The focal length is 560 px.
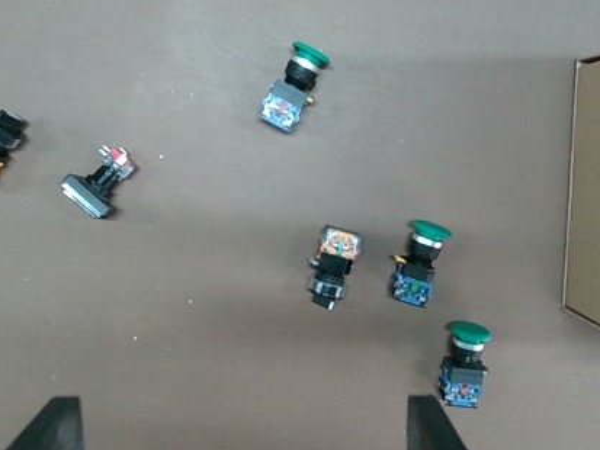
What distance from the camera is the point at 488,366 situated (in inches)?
22.59

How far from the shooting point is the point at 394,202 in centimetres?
54.7

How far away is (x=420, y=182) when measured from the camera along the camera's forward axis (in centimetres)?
54.5

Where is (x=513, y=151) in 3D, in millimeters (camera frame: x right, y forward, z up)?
(205, 545, 71)

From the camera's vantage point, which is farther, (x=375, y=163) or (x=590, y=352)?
(x=590, y=352)

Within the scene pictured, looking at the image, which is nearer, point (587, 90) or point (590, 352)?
point (587, 90)

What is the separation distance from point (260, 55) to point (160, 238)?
0.653ft

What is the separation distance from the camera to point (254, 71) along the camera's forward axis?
52.4 centimetres

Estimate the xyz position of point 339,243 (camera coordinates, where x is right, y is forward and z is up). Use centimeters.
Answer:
(3.6, 52.4, -1.7)

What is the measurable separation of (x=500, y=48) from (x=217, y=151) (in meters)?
0.285

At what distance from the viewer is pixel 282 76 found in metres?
0.526

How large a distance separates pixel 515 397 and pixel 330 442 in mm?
193

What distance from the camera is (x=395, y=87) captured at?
532mm

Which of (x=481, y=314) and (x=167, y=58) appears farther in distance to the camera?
(x=481, y=314)

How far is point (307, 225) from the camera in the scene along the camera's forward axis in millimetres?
546

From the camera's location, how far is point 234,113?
1.734 ft

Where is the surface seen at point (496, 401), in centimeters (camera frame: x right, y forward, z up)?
(19.8, 57.9, -17.9)

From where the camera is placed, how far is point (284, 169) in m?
0.538

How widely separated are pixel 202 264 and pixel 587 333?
1.281 ft

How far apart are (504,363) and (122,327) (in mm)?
384

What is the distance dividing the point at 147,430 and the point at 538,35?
544 mm
